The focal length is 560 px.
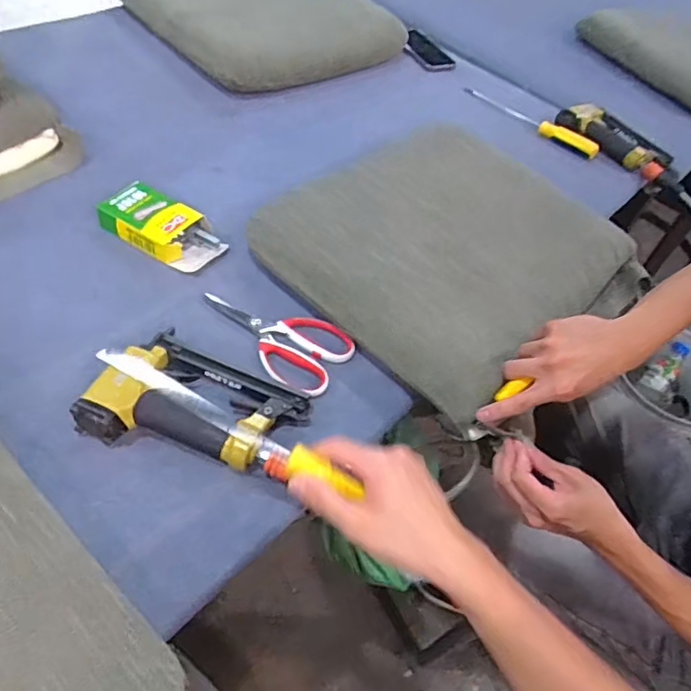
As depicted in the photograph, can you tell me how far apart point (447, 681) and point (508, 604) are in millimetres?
866

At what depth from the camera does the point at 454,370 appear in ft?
1.961

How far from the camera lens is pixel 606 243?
2.640ft

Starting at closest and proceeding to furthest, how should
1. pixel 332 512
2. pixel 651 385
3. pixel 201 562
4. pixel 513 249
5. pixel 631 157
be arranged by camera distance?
pixel 332 512, pixel 201 562, pixel 513 249, pixel 631 157, pixel 651 385

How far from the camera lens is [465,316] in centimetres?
65.5

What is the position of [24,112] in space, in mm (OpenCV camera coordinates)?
(-448, -325, 787)

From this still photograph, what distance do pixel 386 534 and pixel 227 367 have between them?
0.910 ft

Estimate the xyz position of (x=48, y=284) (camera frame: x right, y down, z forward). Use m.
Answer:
(-0.345, -0.071, 0.656)

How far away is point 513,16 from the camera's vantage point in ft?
5.525

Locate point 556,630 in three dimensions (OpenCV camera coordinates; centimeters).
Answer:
(14.9, 20.0, 39.7)

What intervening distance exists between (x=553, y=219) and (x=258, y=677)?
0.994 metres

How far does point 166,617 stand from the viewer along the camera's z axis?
0.466 meters

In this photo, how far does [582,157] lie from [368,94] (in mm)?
425

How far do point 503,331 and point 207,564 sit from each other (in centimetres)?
40.1

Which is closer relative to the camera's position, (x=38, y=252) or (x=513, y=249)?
(x=38, y=252)

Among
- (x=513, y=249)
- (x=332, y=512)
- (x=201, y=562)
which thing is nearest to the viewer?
(x=332, y=512)

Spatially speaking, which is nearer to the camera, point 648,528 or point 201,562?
point 201,562

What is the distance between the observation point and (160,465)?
0.543 metres

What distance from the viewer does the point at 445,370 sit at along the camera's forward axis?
60.0 cm

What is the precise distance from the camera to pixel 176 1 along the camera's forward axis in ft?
3.486

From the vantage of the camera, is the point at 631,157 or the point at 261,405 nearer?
the point at 261,405

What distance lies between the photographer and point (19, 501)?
17.67 inches

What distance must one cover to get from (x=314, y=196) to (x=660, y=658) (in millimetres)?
766
